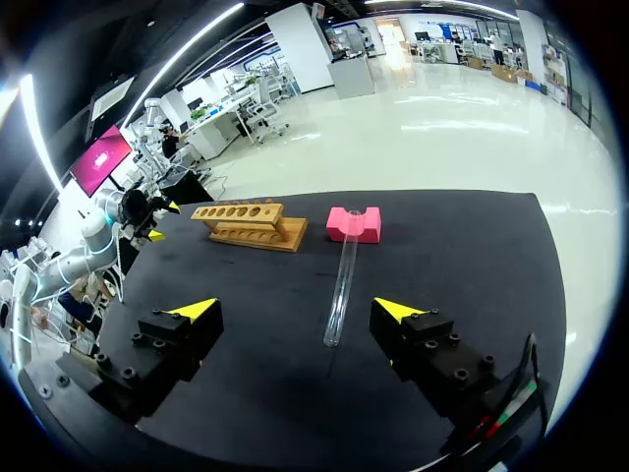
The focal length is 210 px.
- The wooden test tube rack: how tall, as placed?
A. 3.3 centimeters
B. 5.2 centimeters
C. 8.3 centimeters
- C
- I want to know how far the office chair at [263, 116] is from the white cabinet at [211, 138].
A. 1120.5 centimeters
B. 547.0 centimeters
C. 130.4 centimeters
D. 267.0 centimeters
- C
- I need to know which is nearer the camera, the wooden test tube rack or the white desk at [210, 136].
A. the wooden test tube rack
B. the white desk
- A
